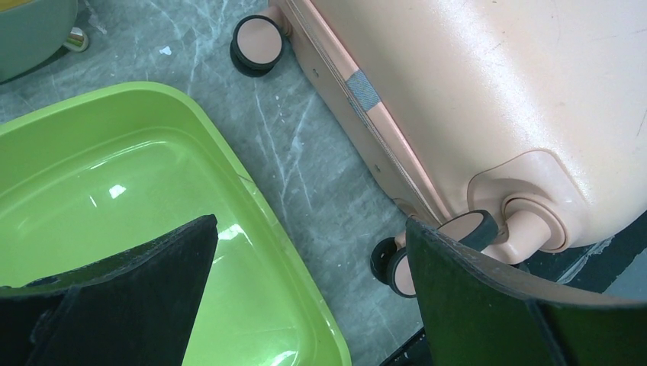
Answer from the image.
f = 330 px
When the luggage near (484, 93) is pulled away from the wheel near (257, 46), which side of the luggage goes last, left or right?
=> left
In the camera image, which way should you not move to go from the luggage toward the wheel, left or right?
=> right
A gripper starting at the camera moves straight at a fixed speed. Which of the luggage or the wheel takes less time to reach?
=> the luggage
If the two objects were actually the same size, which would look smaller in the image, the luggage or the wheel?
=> the wheel
